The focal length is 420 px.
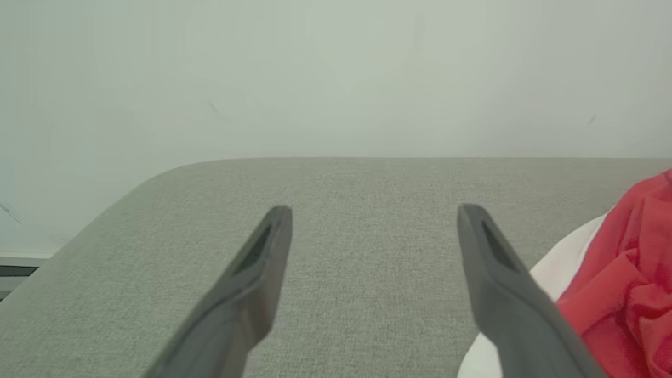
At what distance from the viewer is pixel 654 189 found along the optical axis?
0.924 feet

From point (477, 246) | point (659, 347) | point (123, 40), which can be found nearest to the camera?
point (477, 246)

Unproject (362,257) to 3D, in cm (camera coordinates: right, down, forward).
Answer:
(2.1, 5.3, 30.9)

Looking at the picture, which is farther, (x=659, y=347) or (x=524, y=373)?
(x=659, y=347)

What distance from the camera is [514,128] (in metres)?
0.612

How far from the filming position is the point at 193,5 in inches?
23.69

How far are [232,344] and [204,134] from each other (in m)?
0.648

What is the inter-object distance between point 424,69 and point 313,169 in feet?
0.811

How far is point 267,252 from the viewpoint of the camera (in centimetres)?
9.2

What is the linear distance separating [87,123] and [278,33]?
359 mm

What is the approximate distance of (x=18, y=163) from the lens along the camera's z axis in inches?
29.75

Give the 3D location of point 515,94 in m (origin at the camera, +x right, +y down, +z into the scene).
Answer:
(0.266, -0.139, 0.590)

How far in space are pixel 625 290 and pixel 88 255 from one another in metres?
0.415

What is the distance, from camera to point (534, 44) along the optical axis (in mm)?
559

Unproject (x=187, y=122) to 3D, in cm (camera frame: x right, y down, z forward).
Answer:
(-23.3, -10.4, 67.9)

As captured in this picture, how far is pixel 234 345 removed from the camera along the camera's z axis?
75 mm

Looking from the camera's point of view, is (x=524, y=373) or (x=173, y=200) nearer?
(x=524, y=373)

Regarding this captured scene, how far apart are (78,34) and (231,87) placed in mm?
237

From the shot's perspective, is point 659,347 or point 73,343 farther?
point 73,343

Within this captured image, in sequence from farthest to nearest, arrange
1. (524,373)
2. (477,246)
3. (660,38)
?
1. (660,38)
2. (477,246)
3. (524,373)

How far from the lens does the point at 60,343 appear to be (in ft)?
0.913

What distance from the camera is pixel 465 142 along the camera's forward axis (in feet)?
2.071

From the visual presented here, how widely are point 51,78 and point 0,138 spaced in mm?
168
